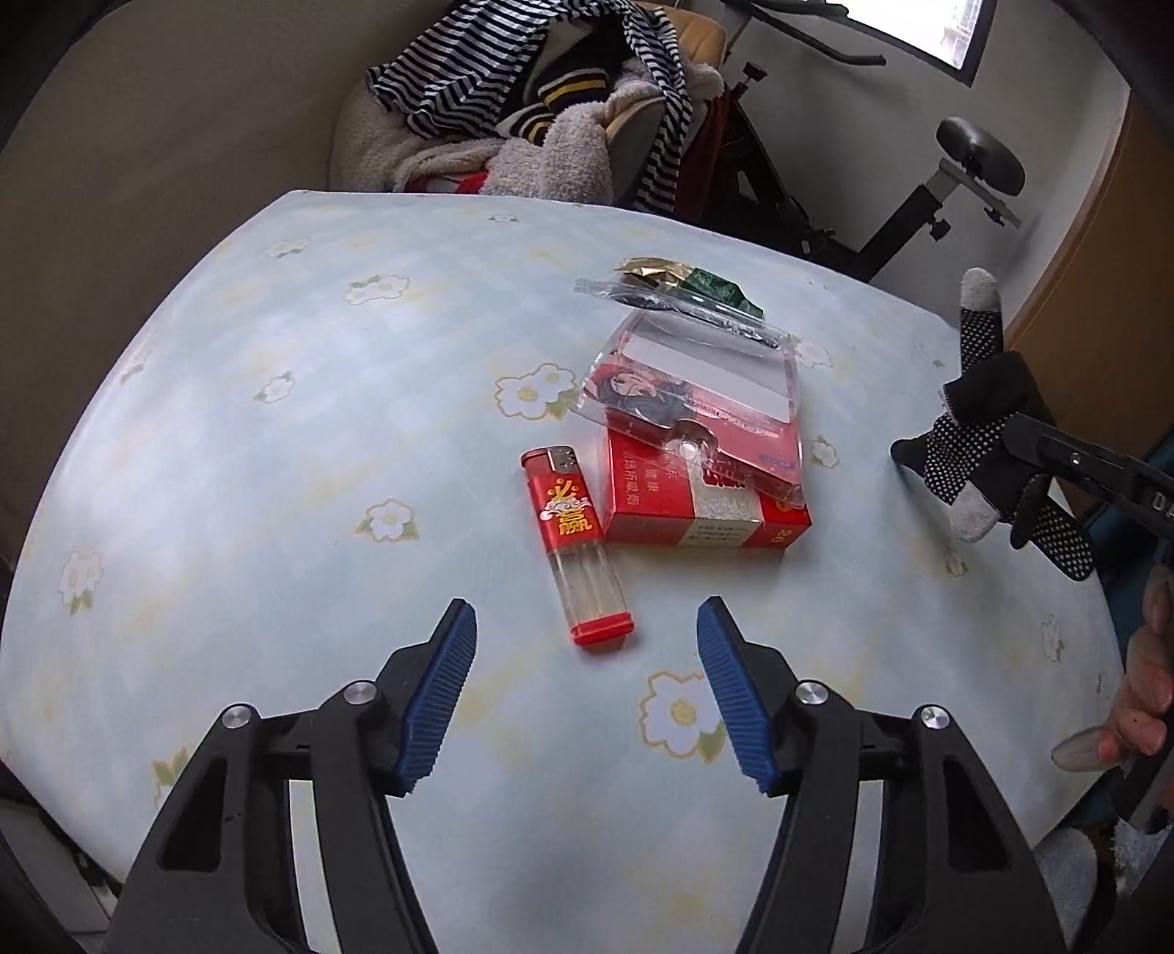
Find the true width of the lighter near column 577, row 539. Use millimeters.
About 21 mm.
